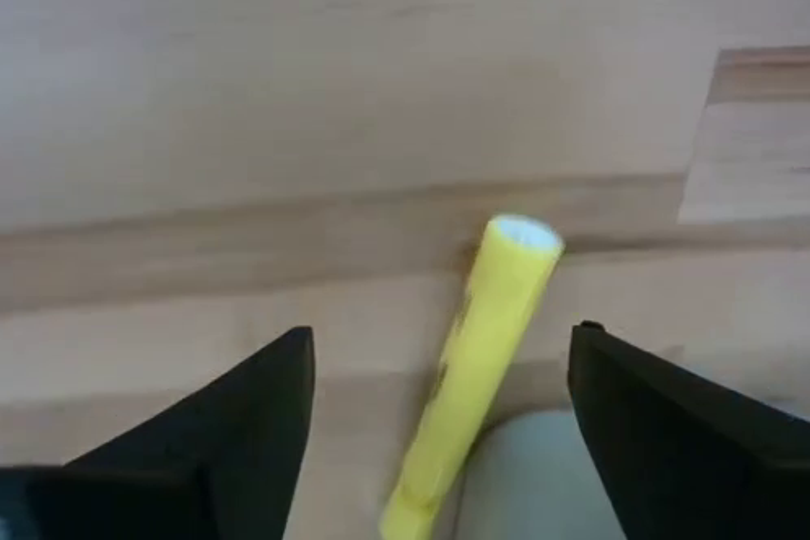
how far left or right do the fingers have to go to be in line with the yellow marker at pixel (469,381)
[cm] Round it.
1 to the right
Along the gripper's pointing direction, how far is the fingertip plane from the yellow marker at pixel (469,381)? [cm] Round it. Leave out the unit.
3
Looking through the gripper camera, what's the vertical distance between the gripper's aim line and the yellow marker at pixel (469,381)? [cm] Round it.
3 down
